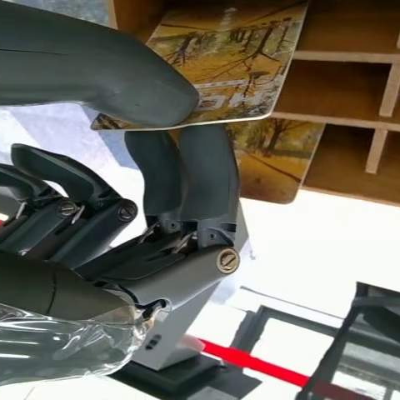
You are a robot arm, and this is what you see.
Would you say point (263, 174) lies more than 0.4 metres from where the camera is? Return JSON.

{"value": false}

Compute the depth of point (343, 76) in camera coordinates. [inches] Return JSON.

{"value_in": 5.9}

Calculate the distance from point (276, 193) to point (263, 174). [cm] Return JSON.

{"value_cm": 1.0}

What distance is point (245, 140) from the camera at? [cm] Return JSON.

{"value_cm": 16.8}

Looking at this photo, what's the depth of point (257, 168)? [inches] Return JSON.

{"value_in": 6.4}

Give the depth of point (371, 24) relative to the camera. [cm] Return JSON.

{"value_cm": 12.8}

